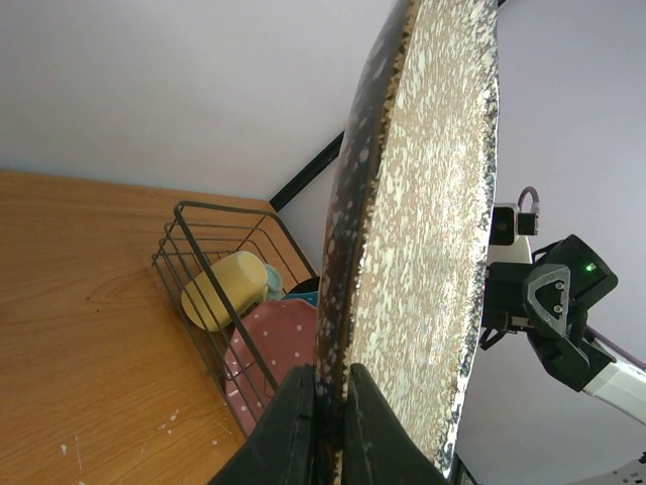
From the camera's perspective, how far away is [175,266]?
0.607 metres

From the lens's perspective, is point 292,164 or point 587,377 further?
point 292,164

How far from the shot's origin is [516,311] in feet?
1.276

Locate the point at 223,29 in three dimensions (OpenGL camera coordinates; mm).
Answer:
(-128, 285, -523)

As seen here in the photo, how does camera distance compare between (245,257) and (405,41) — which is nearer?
(405,41)

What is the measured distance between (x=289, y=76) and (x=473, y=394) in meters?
0.783

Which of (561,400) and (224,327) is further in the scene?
(561,400)

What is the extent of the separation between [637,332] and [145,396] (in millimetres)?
879

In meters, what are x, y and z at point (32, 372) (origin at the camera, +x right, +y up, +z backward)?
(-0.269, -0.120, -0.366)

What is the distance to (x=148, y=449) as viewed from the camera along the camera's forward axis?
40.0 cm

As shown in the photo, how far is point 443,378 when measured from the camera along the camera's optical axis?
8.80 inches

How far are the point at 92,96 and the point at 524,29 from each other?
846mm

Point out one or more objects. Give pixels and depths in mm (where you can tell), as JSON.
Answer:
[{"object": "yellow mug", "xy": [238, 279], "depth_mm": 529}, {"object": "small mint-green bowl", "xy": [271, 278]}]

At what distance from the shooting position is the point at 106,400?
0.400 meters

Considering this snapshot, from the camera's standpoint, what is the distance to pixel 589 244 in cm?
79.4

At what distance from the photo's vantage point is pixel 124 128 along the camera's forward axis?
0.561m

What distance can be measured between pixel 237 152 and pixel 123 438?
0.545 meters

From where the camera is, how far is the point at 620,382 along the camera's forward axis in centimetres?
43.9
